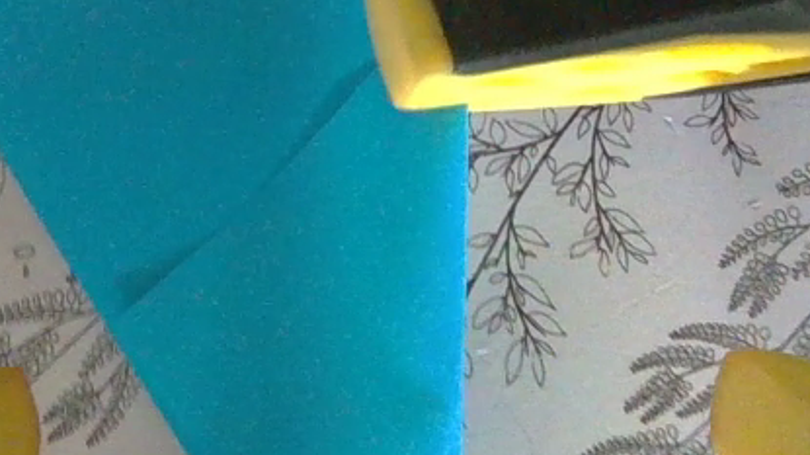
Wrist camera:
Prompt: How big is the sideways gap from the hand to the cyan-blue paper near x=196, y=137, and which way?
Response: Left 3.3 centimeters.

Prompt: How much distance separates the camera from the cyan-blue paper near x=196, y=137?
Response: Roughly 14.6 centimeters.

